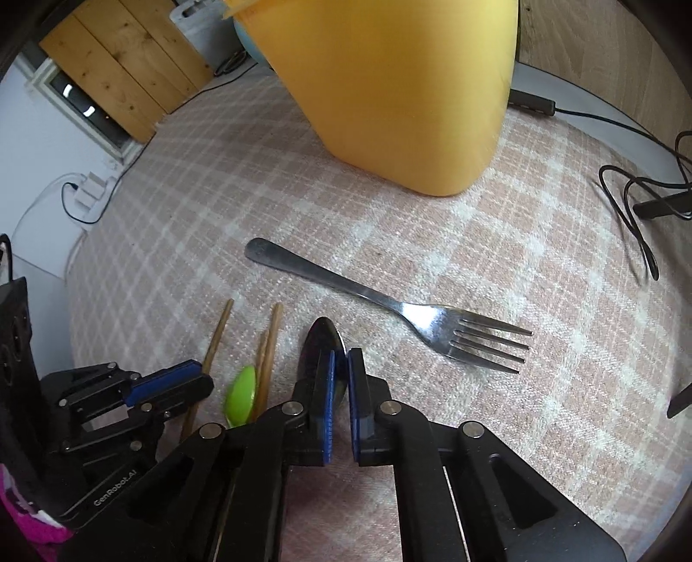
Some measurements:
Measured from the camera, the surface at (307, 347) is 0.134 m away.
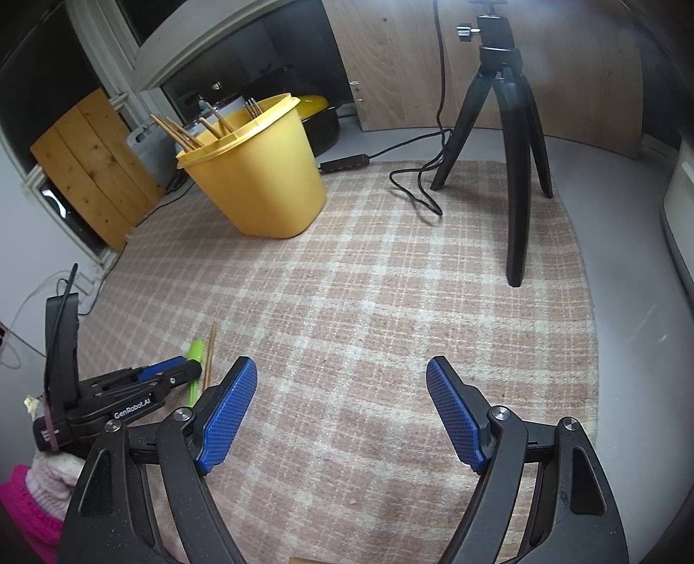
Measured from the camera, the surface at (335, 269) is 0.252 m away.
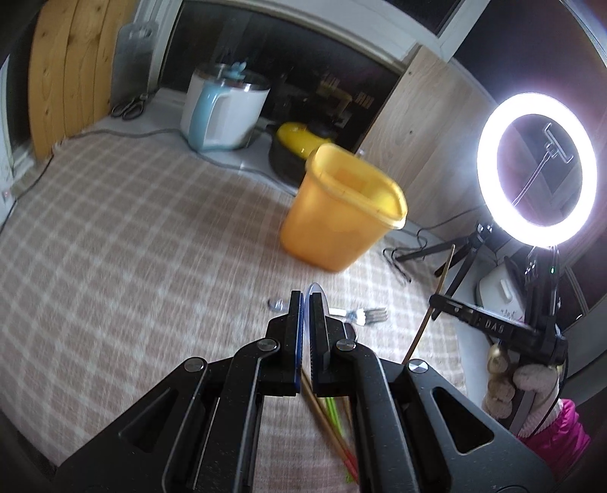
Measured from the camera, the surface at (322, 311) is 0.103 m away.
